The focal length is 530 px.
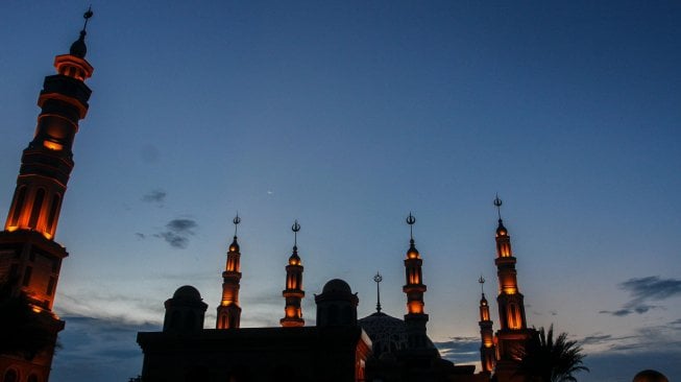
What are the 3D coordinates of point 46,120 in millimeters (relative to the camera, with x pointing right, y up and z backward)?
(-24117, 5773, -43125)

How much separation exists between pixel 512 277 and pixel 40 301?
43739mm

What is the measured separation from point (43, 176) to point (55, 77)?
362 inches

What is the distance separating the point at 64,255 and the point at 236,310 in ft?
71.4

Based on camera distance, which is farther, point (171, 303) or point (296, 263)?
point (296, 263)

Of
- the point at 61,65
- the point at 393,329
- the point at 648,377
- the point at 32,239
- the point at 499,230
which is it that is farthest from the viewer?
the point at 393,329

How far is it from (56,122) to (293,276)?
97.9 feet

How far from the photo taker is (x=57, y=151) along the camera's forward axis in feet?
138

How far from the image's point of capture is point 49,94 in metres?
43.7

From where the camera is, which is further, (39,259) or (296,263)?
(296,263)

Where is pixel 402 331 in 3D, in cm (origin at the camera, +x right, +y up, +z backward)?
(823, -1877, -7038)

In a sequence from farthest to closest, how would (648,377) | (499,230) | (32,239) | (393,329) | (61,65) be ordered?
(393,329), (499,230), (61,65), (32,239), (648,377)

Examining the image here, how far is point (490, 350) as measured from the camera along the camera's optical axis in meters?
75.2

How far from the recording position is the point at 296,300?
2333 inches

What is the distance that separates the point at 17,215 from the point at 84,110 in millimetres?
11206

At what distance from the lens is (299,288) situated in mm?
60812

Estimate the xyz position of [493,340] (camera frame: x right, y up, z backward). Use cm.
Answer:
(2228, -2175, -7644)

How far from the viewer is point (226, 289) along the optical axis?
2351 inches

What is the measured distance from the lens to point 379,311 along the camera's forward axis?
75.9 m

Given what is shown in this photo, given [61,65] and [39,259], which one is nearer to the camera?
[39,259]

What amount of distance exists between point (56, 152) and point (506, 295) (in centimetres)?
4398

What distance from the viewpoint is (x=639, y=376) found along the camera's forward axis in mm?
26156

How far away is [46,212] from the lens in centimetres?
4047
